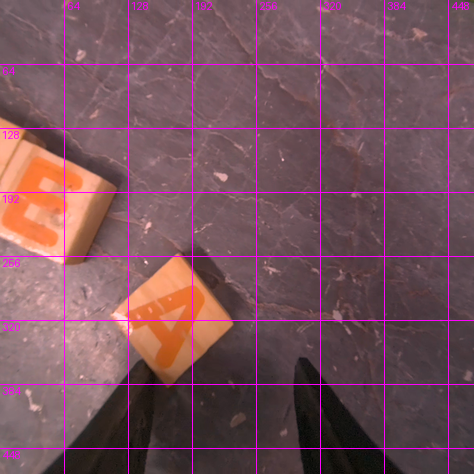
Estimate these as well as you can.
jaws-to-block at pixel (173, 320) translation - 0.7 in to the left, 0.9 in up, 0.2 in forward
